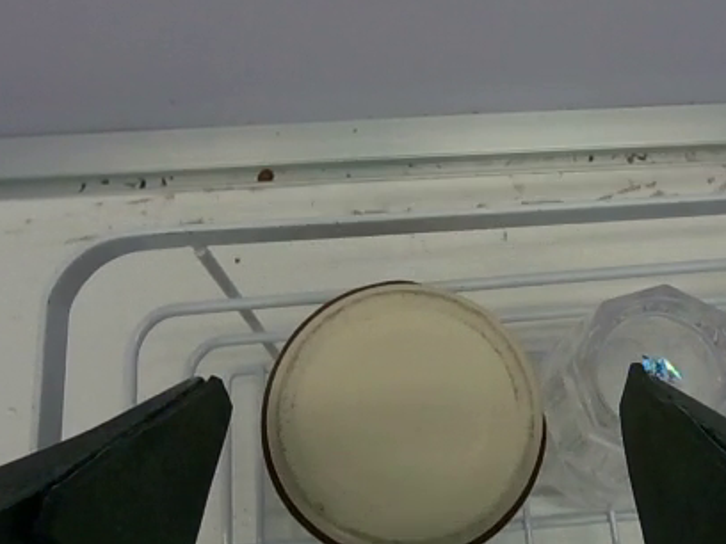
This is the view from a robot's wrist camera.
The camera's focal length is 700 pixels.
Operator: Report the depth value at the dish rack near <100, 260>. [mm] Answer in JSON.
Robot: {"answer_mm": 297}
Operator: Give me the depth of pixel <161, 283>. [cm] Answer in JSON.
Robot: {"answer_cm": 29}
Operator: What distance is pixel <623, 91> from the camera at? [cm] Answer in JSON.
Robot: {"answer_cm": 30}
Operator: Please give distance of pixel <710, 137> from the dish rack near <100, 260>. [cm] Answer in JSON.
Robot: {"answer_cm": 27}
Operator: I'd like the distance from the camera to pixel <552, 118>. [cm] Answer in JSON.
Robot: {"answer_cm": 31}
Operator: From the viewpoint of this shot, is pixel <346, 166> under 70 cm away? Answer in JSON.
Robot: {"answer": true}
